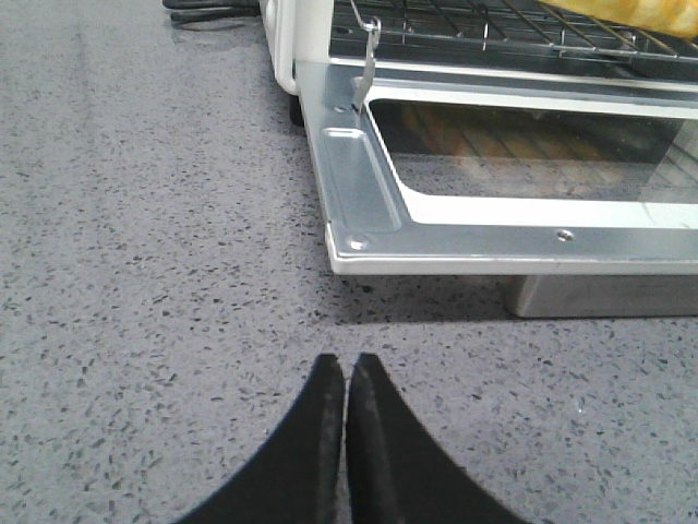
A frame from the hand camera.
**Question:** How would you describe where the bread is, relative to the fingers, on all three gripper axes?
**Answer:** 18.0cm to the right; 8.0cm up; 21.3cm forward.

